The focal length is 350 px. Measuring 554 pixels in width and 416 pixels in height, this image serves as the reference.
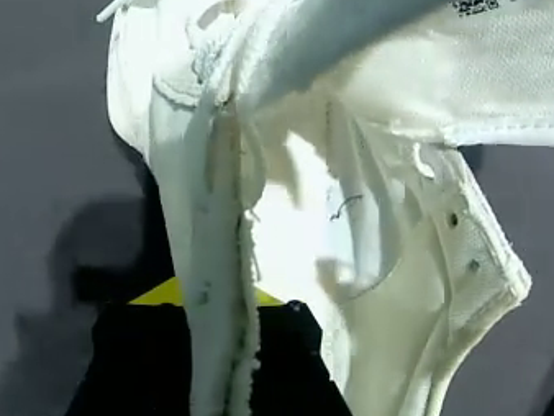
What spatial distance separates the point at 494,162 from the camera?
0.219m

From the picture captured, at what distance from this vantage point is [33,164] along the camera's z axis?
5.61 inches

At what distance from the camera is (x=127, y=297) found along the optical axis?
0.512 feet

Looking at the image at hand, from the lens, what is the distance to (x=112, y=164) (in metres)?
0.154

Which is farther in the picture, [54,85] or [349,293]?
[349,293]

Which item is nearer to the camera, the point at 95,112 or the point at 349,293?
the point at 95,112

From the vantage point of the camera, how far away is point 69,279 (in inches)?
5.82

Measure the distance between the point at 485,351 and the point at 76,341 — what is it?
27.5 centimetres

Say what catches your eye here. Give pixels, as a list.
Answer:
- tongue [528, 64]

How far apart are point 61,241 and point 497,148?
286 mm

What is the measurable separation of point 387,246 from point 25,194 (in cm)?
19.4

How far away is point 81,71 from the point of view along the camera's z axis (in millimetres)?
148

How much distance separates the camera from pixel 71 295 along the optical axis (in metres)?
0.148

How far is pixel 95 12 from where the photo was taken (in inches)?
5.86

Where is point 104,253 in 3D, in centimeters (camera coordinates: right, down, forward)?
(-8.2, 2.4, 15.3)

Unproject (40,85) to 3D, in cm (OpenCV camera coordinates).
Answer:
(-12.3, -6.0, 14.2)

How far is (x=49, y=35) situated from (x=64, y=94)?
1.54 inches
